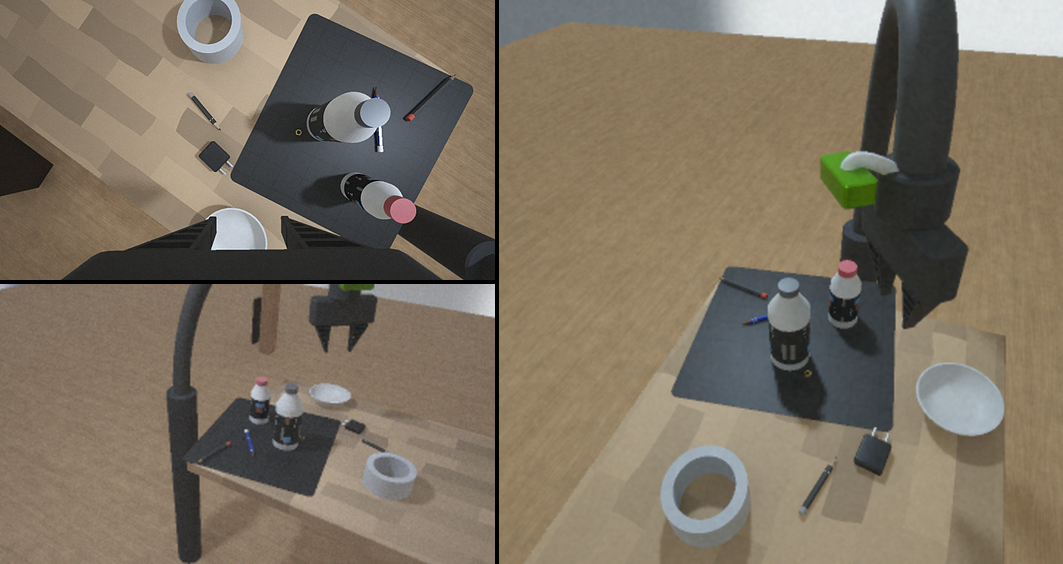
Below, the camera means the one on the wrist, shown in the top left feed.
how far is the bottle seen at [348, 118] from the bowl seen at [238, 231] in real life 272 mm.
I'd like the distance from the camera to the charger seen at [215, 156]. 361 mm.
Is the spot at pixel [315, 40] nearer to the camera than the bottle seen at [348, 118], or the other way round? The bottle seen at [348, 118].
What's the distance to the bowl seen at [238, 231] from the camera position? 371 mm.
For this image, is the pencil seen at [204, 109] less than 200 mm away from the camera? Nope.
